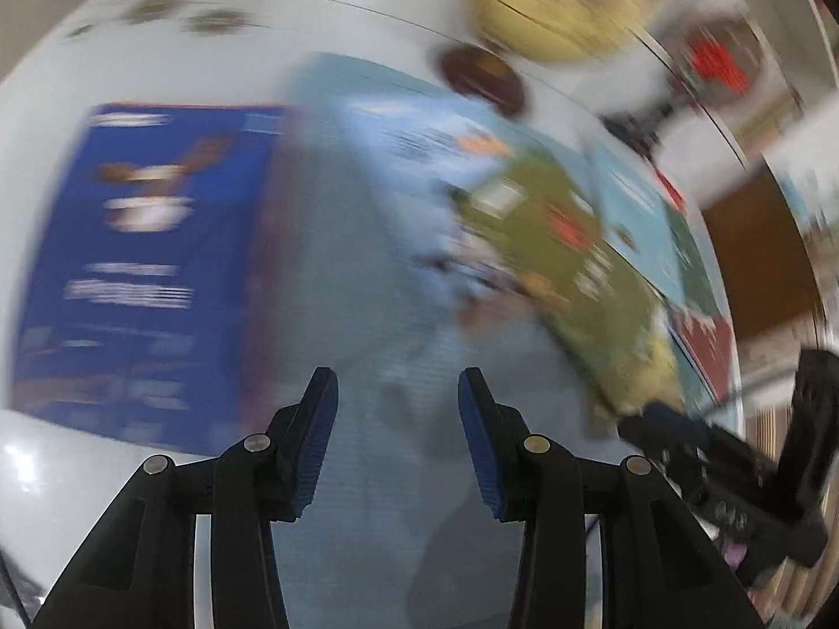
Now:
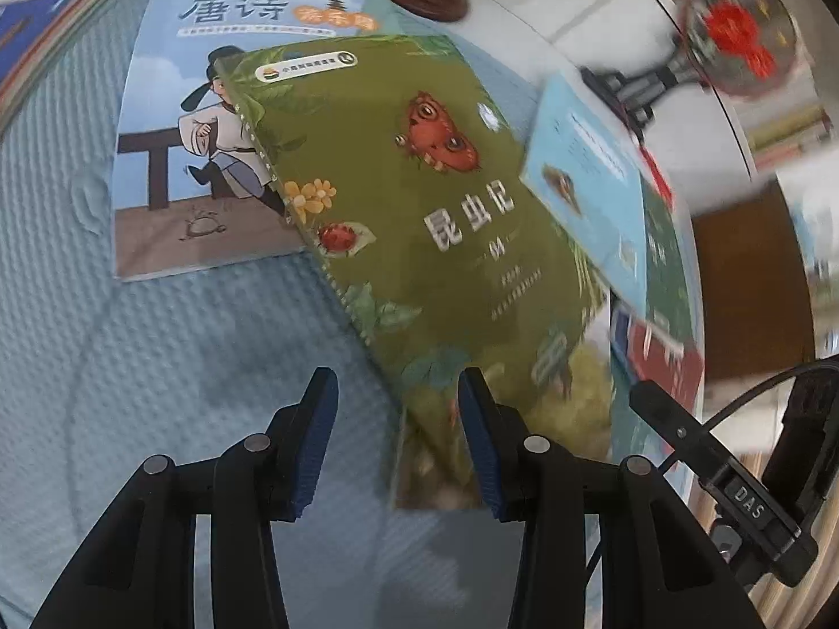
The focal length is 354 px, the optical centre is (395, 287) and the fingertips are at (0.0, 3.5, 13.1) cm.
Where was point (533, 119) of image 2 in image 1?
[596, 190]
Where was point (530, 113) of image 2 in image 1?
[590, 184]
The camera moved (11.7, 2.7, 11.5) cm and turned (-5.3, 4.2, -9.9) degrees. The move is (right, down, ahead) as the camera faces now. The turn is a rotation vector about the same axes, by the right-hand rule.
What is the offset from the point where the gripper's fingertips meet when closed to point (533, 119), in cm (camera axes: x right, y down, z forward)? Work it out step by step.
Same point in image 1: (596, 190)
Lens distortion: too large to triangulate
Depth by eye ~ 24.2 cm
Right of the camera ~ 10.9 cm
Down from the camera ~ -13.3 cm
Offset = (right, down, depth) - fingertips = (10.9, -13.3, 24.2) - (0.0, 3.5, 13.1) = (10.9, -16.8, 11.1) cm
Between the fingers? no
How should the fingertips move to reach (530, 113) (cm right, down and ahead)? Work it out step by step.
Same point in image 1: (590, 184)
Lens distortion: too large to triangulate
Depth by eye ~ 24.7 cm
Right of the camera ~ 10.9 cm
Down from the camera ~ -14.1 cm
Offset = (right, down, depth) - fingertips = (10.9, -14.1, 24.7) - (0.0, 3.5, 13.1) = (10.9, -17.6, 11.6) cm
Between the fingers? no
